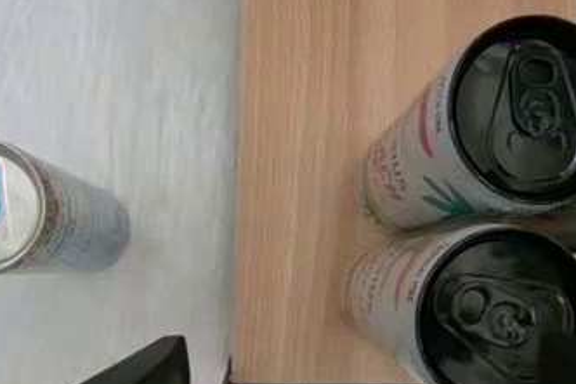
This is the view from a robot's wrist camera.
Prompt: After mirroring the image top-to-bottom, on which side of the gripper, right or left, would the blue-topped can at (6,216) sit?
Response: left

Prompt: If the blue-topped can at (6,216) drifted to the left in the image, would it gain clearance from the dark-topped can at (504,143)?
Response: yes

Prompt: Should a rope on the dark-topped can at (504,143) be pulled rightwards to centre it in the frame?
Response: no

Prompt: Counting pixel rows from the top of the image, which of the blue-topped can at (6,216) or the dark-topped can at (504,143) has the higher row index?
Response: the blue-topped can

